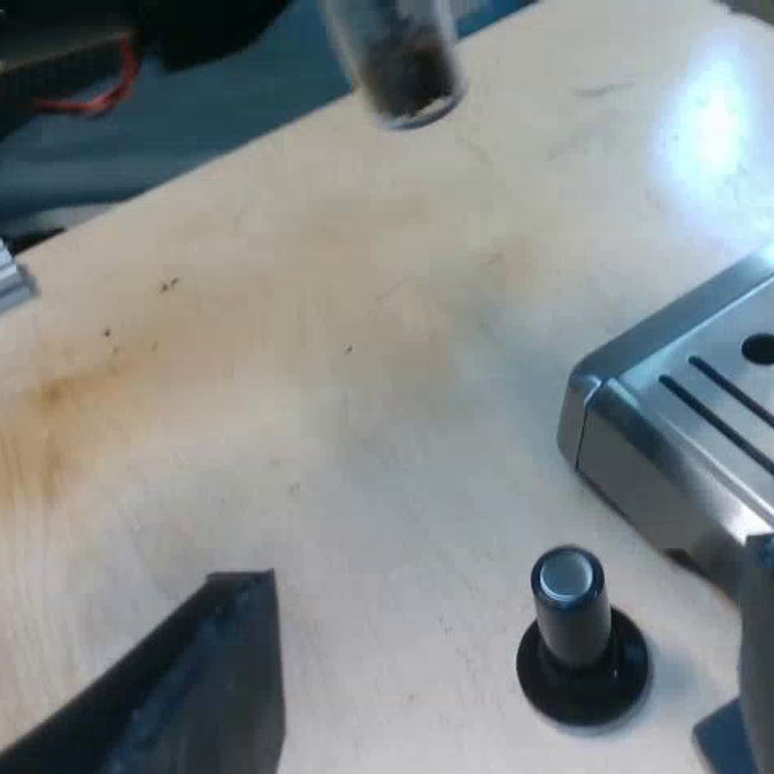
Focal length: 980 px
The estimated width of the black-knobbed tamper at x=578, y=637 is 1.8 in.
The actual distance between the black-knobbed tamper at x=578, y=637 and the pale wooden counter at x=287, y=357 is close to 10.1 in.
